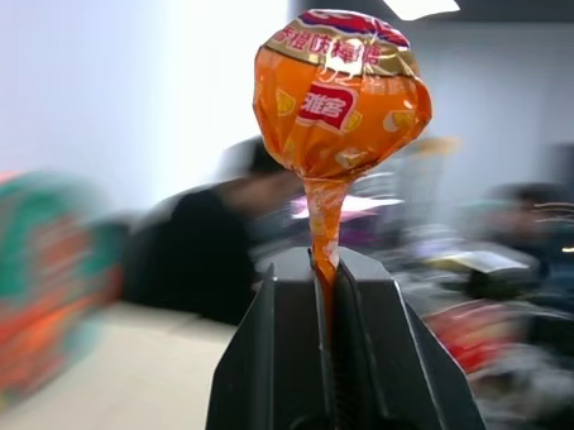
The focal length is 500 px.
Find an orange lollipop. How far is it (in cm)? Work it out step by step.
Pixel: (340, 101)
Edge pixels: (282, 162), (428, 100)
Size in the image = sqrt((428 - 282)^2 + (162 - 100)^2) = 159 px
True size ≈ 3.0 cm
Distance = focal length * true size / size in the image = 500 * 3.0 / 159 = 9.4 cm
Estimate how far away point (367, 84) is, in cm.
8.8
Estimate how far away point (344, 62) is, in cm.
9.0
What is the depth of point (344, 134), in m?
0.09
